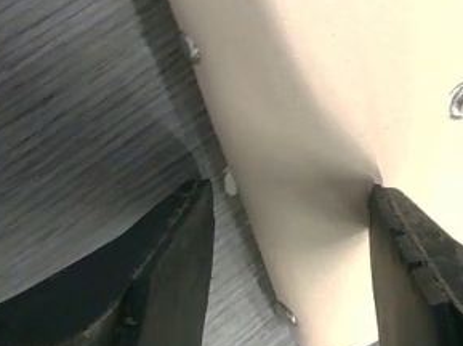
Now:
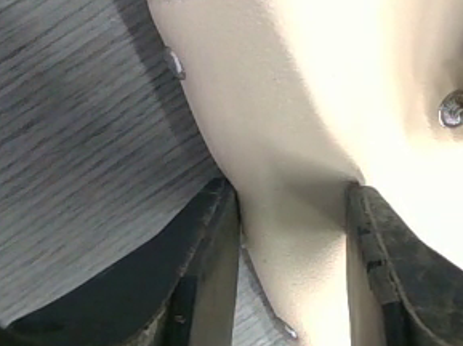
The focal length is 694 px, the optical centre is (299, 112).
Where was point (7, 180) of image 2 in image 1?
[23, 154]
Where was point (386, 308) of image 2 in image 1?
on the gripper
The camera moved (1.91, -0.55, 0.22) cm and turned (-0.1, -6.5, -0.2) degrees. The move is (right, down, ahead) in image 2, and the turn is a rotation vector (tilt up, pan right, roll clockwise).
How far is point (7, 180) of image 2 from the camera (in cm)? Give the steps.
Same point in image 1: (23, 154)
Lens distortion: small
With the camera's turn undone = (23, 154) rotated by (0.1, 6.5, 0.2) degrees = (110, 150)
Shift in x = 110 - 7 = 103 px
Pixels from centre = 110 - 299 = -189 px
Depth = (focal length * move right - pixels from centre * move ahead) / shift = (694 * 1.91 - (-189) * 0.22) / 103 = (1325.54 - (-41.58)) / 103 = 1367.12 / 103 = 13.3 cm
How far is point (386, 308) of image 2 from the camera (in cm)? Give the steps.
Same point in image 1: it moves with the camera, so can't triangulate
Depth ≈ 8.1 cm
